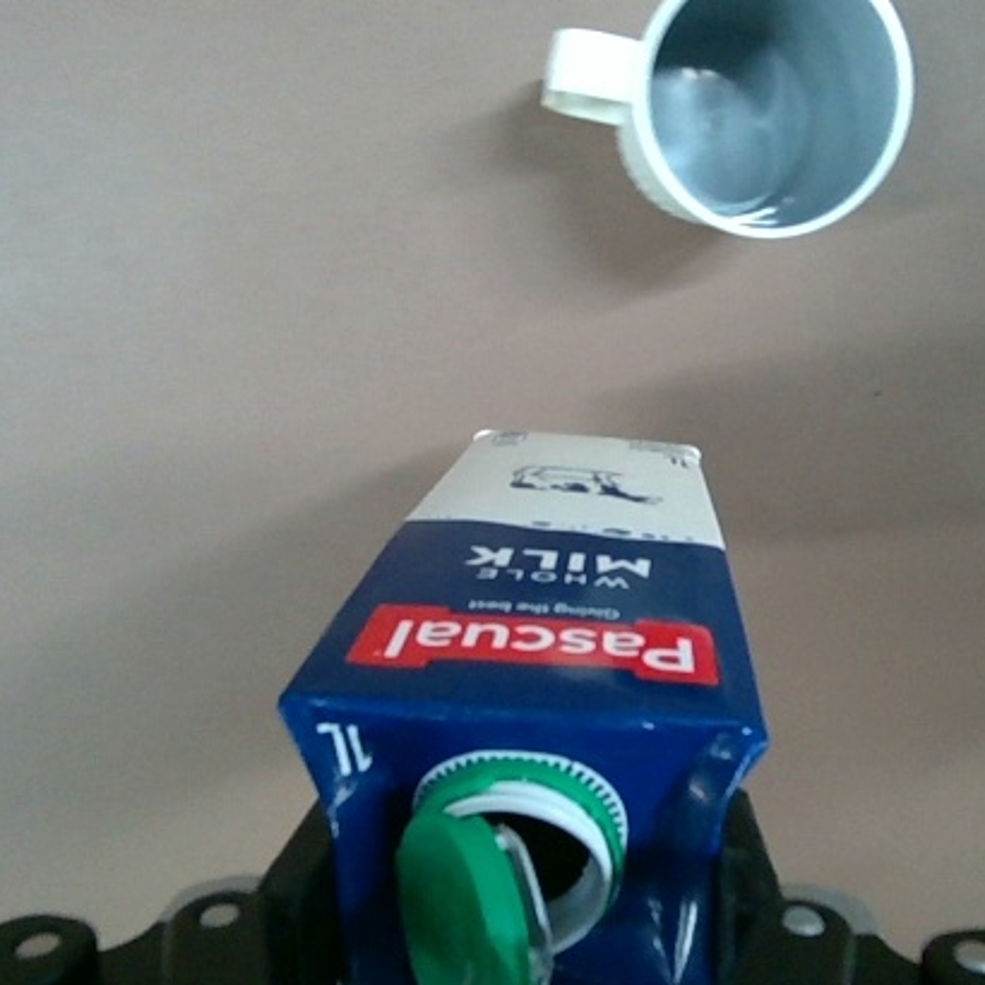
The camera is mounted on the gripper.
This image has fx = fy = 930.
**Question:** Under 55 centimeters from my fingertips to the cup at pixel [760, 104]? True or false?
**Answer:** True.

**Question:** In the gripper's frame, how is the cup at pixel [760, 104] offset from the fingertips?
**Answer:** 7.5 centimeters to the right, then 20.4 centimeters up, then 21.8 centimeters forward.

